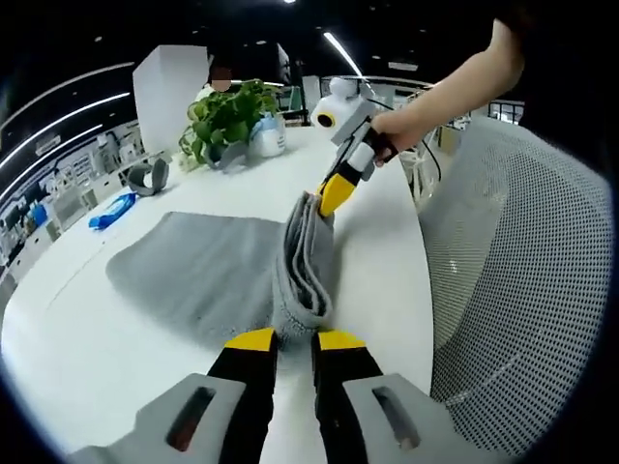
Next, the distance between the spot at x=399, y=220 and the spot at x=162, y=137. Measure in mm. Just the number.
3533
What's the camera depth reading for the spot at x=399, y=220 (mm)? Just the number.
283
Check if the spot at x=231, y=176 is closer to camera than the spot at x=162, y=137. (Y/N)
Y
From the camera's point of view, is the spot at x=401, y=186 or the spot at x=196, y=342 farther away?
spot at x=401, y=186
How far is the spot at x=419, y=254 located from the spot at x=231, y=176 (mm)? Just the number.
494
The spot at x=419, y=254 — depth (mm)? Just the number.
218
